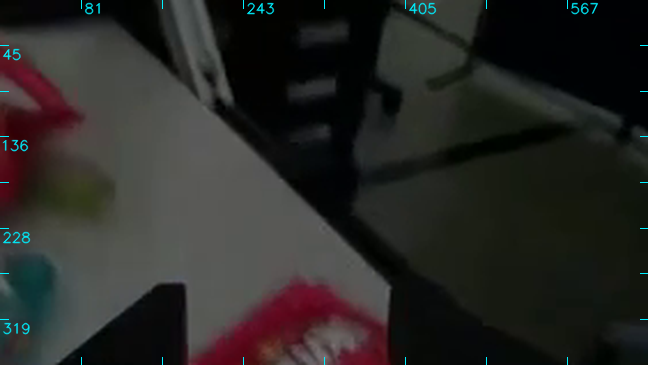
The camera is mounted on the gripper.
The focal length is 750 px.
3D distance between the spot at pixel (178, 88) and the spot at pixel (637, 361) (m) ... 1.4
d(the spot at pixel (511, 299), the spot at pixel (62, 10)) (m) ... 1.4
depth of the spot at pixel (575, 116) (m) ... 2.4
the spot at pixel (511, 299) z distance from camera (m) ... 1.6
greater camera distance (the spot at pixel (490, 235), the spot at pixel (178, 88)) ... spot at pixel (490, 235)
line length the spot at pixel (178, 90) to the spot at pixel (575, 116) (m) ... 2.2
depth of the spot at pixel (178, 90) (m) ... 0.4
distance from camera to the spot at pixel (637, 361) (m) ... 1.5
